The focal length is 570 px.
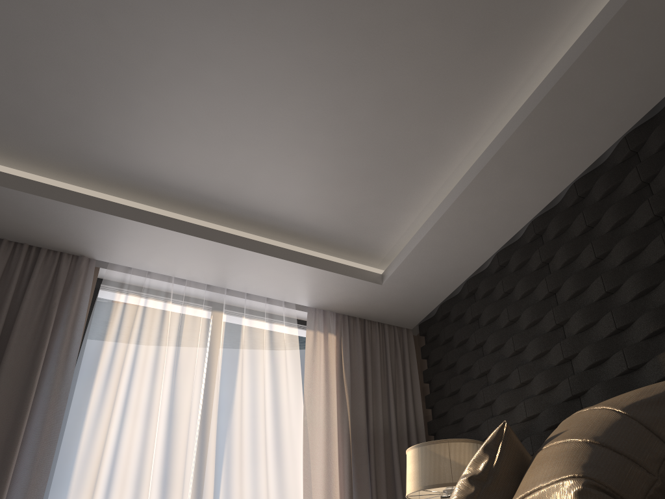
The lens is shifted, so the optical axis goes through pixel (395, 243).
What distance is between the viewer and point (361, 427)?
4.07 m

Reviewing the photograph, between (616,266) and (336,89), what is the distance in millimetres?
1636

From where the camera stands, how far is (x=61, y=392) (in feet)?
10.3

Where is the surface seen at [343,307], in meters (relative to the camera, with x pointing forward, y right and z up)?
(4.40, -0.40, -0.49)

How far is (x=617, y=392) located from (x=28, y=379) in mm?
3019

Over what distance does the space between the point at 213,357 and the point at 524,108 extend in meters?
2.49

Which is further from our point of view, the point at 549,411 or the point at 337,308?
the point at 337,308

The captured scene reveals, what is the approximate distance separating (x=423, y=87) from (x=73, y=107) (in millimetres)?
1714

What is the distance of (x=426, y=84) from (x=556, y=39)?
0.63 metres

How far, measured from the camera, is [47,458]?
9.69 ft

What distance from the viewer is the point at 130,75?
2.65 metres

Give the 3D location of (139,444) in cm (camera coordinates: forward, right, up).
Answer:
(328, -147, -115)

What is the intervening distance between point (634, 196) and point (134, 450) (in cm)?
305

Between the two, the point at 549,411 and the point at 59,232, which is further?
the point at 59,232

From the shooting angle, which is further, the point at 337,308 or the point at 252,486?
the point at 337,308

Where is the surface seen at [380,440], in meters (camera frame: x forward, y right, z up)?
(4.12, -0.11, -1.42)

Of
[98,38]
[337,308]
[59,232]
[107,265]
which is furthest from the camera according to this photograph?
[337,308]

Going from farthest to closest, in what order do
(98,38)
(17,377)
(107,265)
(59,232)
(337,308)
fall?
(337,308)
(107,265)
(59,232)
(17,377)
(98,38)

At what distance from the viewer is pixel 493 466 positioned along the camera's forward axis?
1.72 m

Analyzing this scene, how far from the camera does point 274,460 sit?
3707 millimetres

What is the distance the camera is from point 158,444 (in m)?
3.39

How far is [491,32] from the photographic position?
256 centimetres

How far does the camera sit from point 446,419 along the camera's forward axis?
4.11 metres
